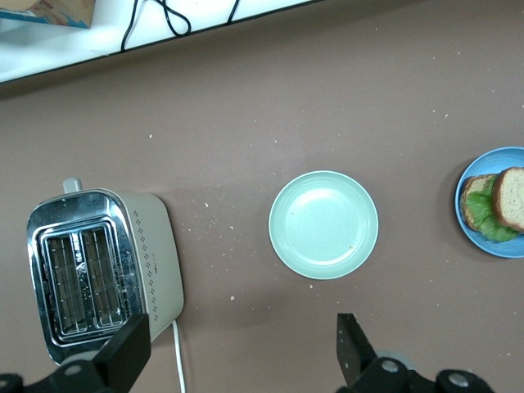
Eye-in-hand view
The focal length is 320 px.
Q1. Going left to right through the image, is the toaster at (80, 282) the first of the toaster at (80, 282) and the top bread slice at (508, 186) you would count?
A1. yes

Q2. If the image is split into two equal columns numbered 0 and 1 from the left, which holds the toaster at (80, 282), column 0 or column 1?
A2. column 0

